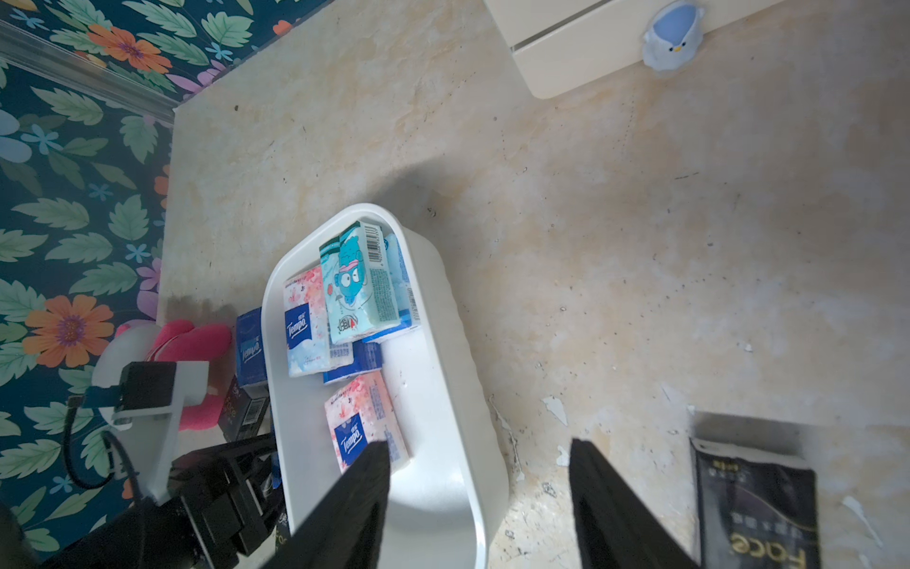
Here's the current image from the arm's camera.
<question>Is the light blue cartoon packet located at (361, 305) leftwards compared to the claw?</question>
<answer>yes</answer>
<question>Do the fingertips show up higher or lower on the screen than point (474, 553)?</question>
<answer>higher</answer>
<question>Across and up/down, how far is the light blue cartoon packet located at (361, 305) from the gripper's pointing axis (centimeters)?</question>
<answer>left 7.3 centimeters and down 2.5 centimeters</answer>
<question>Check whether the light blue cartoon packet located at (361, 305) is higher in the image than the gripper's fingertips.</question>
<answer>yes</answer>
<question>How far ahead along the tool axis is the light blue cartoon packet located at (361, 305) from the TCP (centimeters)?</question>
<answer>12.6 centimeters</answer>
